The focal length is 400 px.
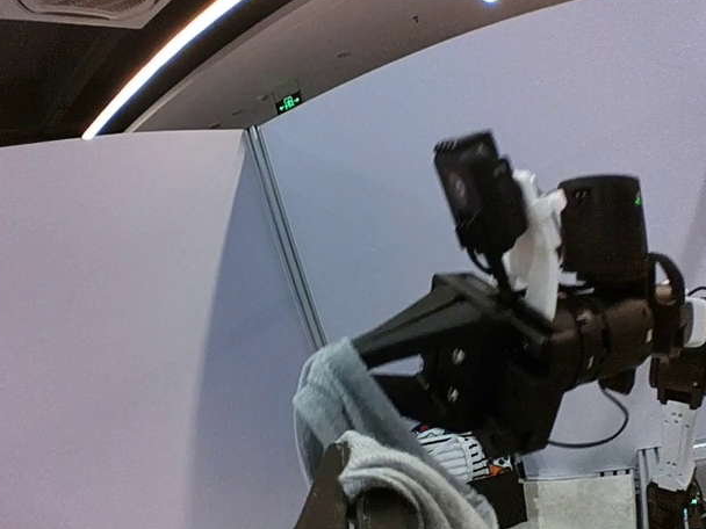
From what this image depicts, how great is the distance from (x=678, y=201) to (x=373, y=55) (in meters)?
3.092

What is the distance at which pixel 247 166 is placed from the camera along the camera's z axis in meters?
0.905

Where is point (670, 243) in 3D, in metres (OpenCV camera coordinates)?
(0.572, -0.035, 0.553)

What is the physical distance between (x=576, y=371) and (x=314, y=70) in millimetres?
3457

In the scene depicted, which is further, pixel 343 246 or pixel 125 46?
pixel 125 46

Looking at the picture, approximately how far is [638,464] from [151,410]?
98.8cm

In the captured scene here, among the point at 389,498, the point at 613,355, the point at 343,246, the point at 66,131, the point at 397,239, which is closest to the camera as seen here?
the point at 389,498

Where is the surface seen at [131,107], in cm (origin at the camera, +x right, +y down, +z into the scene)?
(-201.7, -142.5, 301.9)

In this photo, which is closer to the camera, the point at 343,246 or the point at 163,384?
the point at 163,384

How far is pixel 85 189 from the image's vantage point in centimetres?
55.6

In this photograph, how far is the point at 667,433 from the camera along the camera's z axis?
0.400 m

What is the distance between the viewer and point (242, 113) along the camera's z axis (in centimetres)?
354.8

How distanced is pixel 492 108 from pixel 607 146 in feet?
0.732

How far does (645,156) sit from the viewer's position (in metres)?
0.543

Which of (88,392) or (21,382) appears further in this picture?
(88,392)

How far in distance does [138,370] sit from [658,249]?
93.8 centimetres

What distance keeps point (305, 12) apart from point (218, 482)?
106.37 inches

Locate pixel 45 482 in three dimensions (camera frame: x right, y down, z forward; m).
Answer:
(-0.450, 0.324, 0.398)

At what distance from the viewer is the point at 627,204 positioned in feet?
0.617

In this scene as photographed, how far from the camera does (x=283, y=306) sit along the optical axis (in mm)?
927

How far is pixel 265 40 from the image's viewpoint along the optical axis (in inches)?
98.85

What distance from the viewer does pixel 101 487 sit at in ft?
1.543

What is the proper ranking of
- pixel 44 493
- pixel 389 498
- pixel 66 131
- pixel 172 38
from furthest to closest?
pixel 66 131, pixel 172 38, pixel 44 493, pixel 389 498
